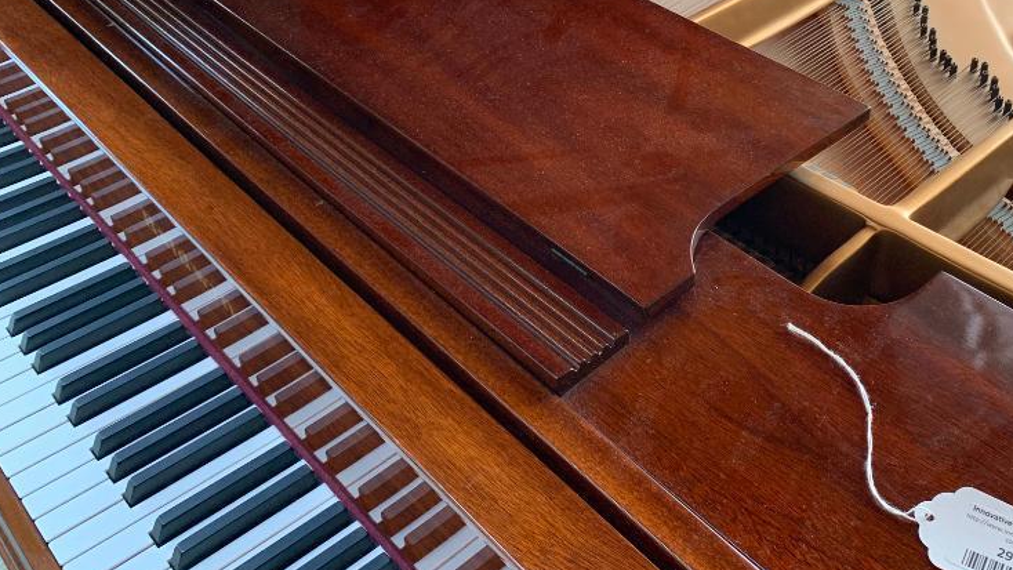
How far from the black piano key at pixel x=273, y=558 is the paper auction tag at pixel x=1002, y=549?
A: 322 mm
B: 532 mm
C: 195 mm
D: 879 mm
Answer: A
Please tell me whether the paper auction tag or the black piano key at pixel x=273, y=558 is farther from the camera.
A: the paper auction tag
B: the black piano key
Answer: B
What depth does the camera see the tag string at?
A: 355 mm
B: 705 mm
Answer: B
